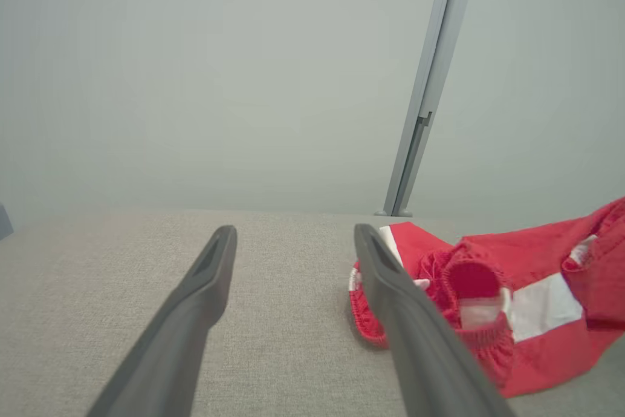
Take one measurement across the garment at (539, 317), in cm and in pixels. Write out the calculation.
Actual size ≈ 13.8 cm
Opposite edges: (527, 229), (549, 387)
Size in the image = √((549 - 527)² + (387 - 229)²) = 160 px
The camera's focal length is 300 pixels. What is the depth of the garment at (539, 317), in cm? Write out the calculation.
Distance from the camera = focal length · actual size / size in the image = 300 · 13.8 / 160 = 25.9 cm
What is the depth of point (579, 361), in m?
0.221
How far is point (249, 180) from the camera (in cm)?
71.1
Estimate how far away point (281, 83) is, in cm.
62.4
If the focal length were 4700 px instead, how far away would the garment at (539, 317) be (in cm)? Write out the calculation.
Distance from the camera = focal length · actual size / size in the image = 4700 · 13.8 / 160 = 405.4 cm
